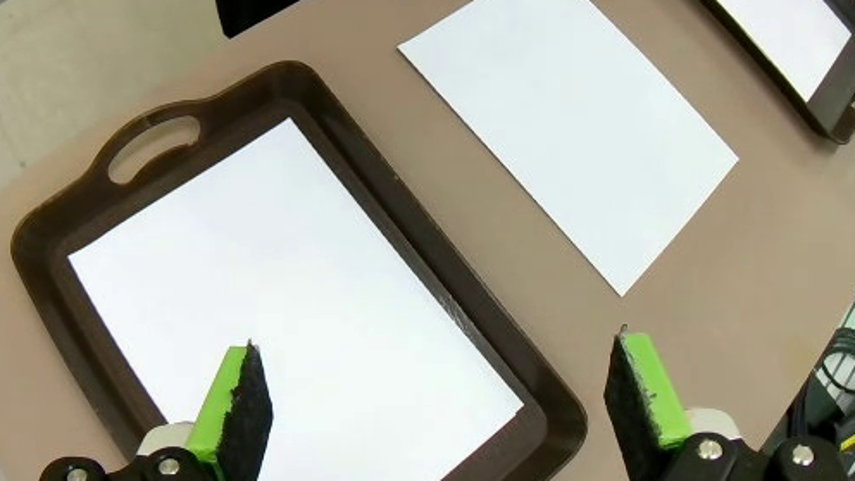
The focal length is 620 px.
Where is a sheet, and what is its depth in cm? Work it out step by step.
Position in the image: (581, 118)
Edges: (476, 0), (681, 229)
Apparent span = √((681 - 476)² + (229 - 0)²) = 307 px
Actual span ≈ 29.4 cm
Depth = focal length × actual span / apparent span = 620 × 29.4 / 307 = 59.4 cm
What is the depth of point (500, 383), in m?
0.454
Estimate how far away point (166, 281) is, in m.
0.435
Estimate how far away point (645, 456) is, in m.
0.105
